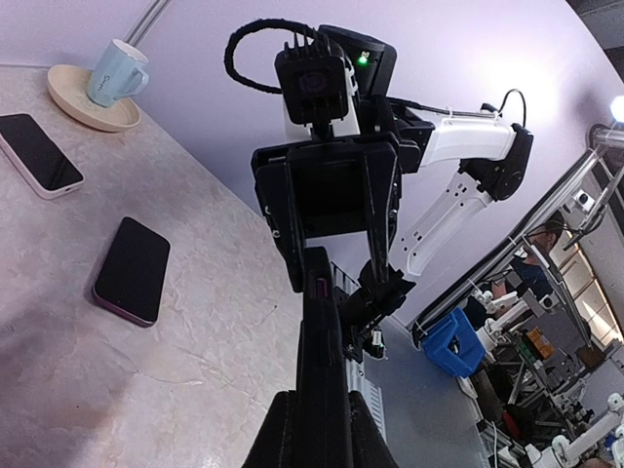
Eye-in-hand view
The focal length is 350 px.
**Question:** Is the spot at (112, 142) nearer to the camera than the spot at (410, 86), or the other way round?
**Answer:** The spot at (112, 142).

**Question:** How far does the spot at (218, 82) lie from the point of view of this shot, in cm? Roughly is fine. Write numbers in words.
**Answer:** Seventy-one centimetres.

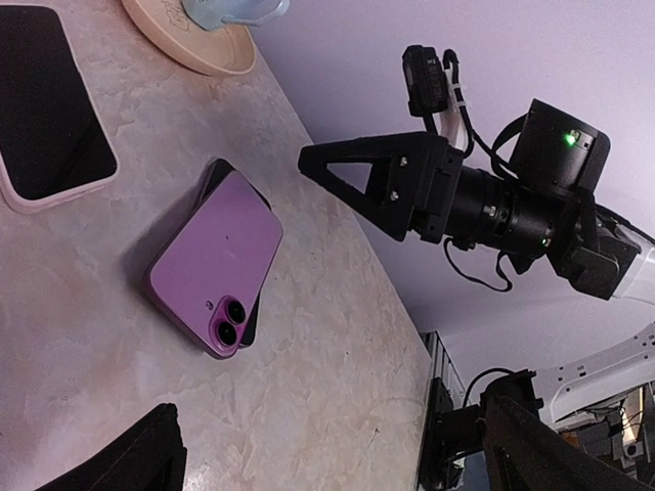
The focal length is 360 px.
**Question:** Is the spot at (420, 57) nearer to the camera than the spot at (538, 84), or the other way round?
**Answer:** The spot at (420, 57).

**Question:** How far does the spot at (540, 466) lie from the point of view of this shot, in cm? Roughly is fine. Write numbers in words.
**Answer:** Six centimetres.

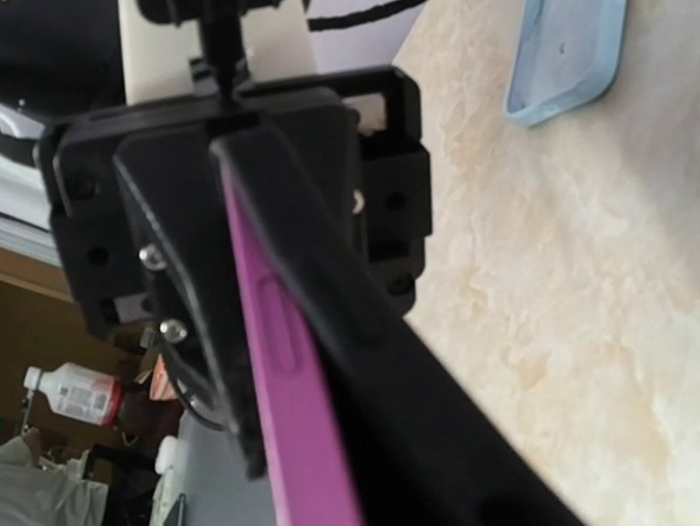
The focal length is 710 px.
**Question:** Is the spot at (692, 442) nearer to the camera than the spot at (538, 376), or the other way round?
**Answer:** The spot at (692, 442).

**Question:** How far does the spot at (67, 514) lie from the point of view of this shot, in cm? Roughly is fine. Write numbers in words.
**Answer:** Two hundred fifty-seven centimetres.

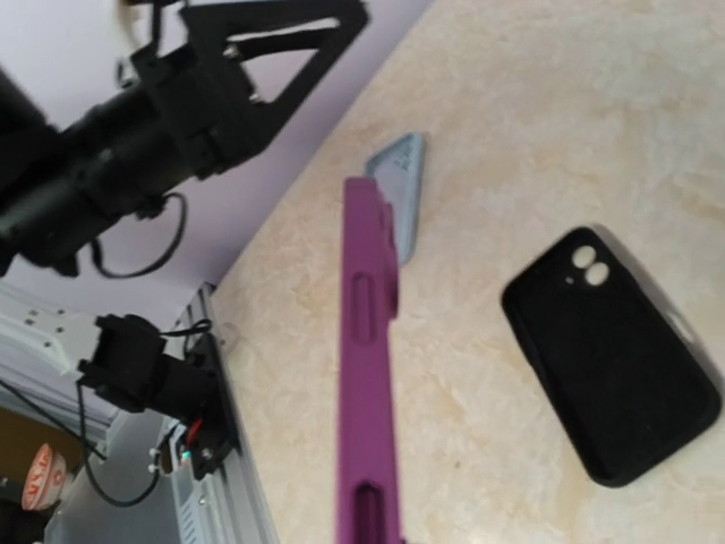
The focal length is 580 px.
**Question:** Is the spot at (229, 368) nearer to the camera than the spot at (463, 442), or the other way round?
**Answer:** The spot at (463, 442).

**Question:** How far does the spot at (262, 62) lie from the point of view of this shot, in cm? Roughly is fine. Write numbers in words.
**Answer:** Seventy centimetres.

